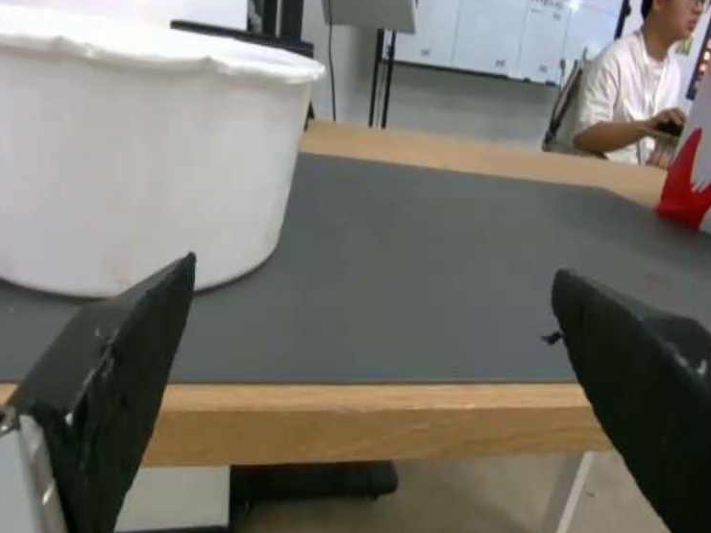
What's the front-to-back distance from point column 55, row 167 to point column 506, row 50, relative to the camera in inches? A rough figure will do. It's 110 in farther away.
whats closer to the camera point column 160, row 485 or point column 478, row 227 Pretty sure it's point column 478, row 227.
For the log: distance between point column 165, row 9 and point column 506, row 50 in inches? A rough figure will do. It comes to 106 in.
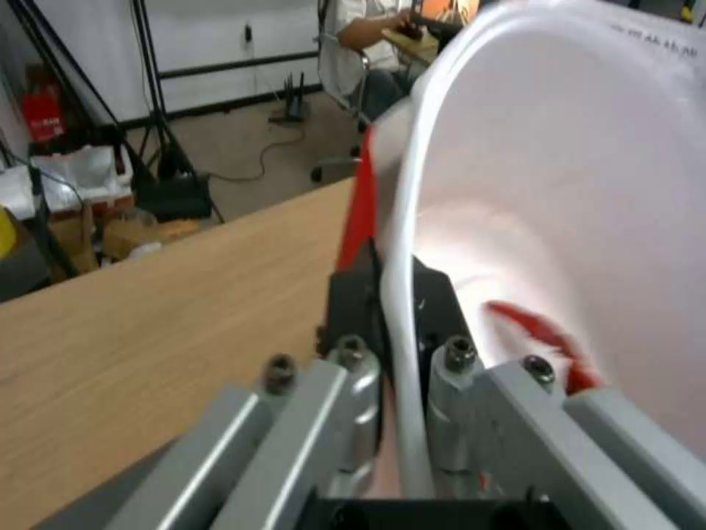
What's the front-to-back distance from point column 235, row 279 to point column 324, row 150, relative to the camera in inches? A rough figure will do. It's 79 in farther away.
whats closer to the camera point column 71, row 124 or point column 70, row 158 Pretty sure it's point column 70, row 158.
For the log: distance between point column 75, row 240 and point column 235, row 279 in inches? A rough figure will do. It comes to 45 in.
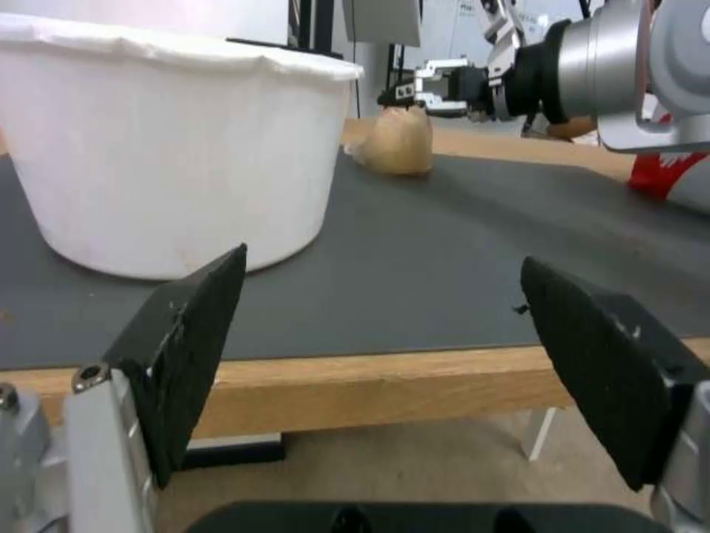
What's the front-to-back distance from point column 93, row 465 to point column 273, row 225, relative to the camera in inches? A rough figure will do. It's 7 in farther away.
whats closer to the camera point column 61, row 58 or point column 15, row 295 Pretty sure it's point column 61, row 58.
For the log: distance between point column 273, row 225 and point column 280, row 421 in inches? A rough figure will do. It comes to 4 in.
